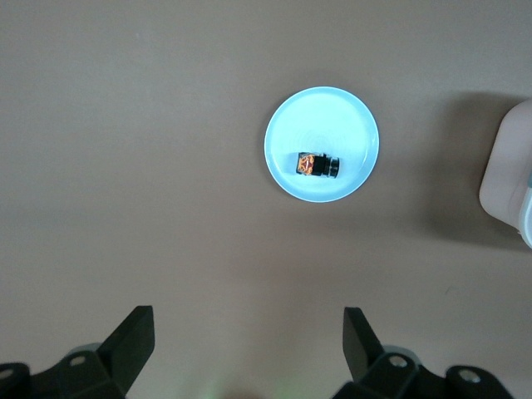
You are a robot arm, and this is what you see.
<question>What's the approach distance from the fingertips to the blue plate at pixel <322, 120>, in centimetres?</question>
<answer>That'd be 37.5 centimetres.</answer>
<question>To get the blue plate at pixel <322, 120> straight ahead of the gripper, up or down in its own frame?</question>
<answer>Go up.</answer>
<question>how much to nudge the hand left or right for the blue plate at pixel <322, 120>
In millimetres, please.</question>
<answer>96 millimetres right, more or less.</answer>
